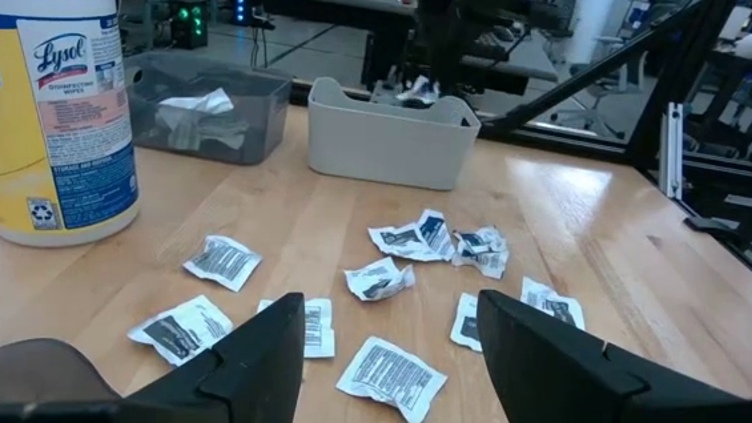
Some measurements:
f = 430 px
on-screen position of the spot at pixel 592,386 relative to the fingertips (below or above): below
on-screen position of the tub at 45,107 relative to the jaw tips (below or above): above
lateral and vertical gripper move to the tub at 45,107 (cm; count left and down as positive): [+20.3, -3.7]
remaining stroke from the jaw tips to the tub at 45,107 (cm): 18.4
